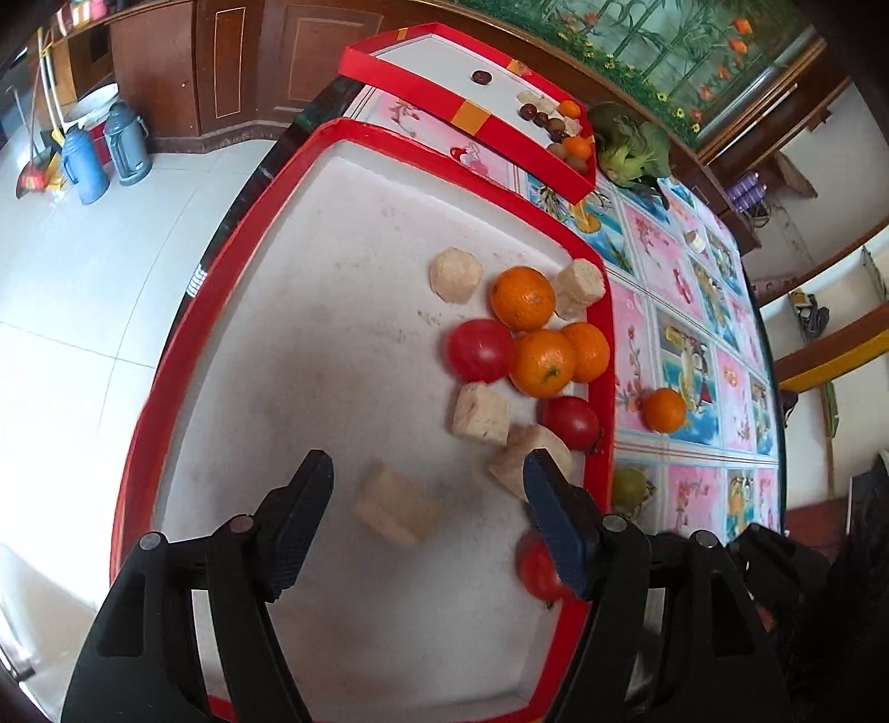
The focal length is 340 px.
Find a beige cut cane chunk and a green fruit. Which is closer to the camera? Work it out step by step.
Beige cut cane chunk: at (479, 412), depth ≈ 14.2 cm
Green fruit: at (628, 483), depth ≈ 17.4 cm
Depths: 14.2 < 17.4
Closer: beige cut cane chunk
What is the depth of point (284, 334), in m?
0.141
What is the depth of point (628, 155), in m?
0.302
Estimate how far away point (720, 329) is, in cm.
33.8
